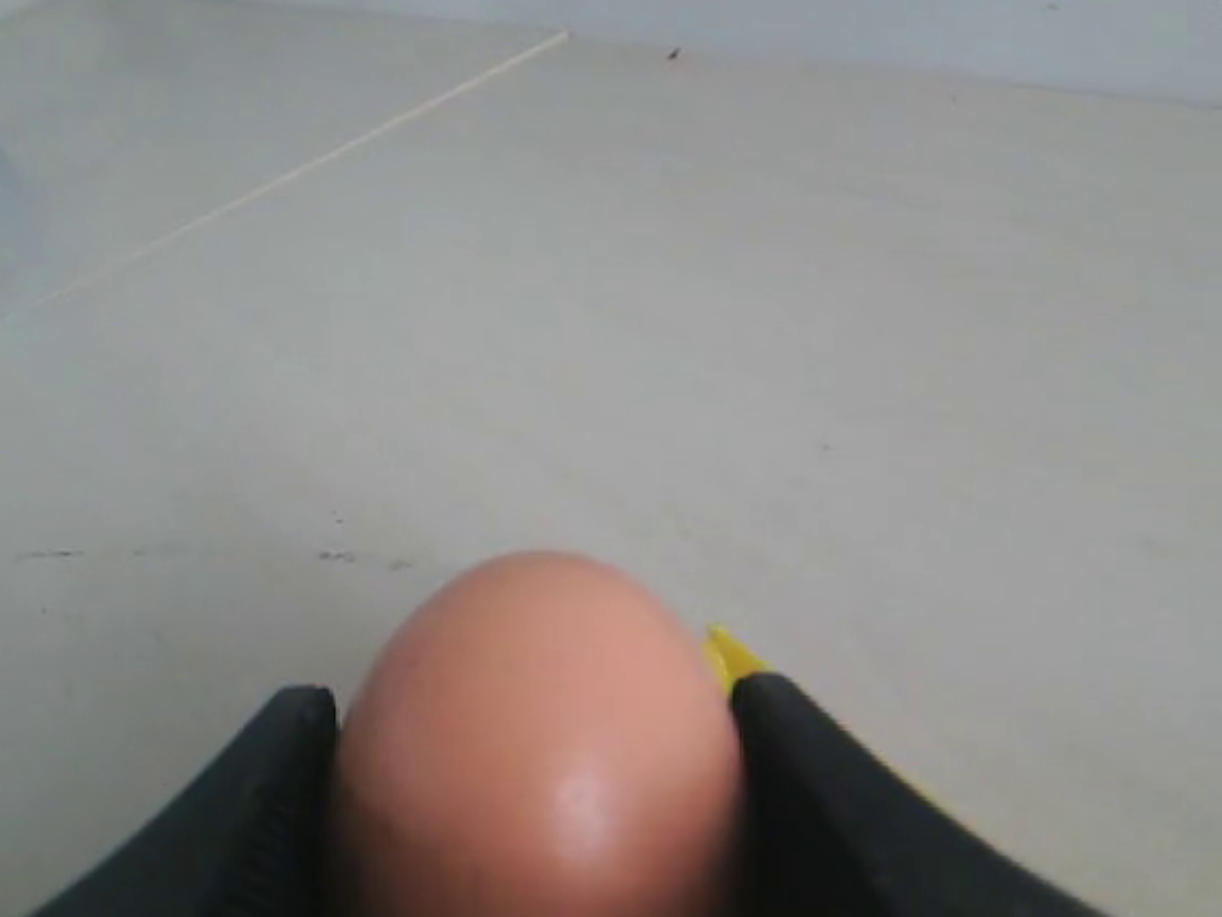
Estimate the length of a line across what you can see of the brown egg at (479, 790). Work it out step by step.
True span: about 3.9 cm
Opposite edges: (332, 790), (742, 790)
Span in the image = 742 - 332 = 410 px
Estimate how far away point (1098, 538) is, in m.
0.255
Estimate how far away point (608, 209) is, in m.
0.480
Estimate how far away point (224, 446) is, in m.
0.415
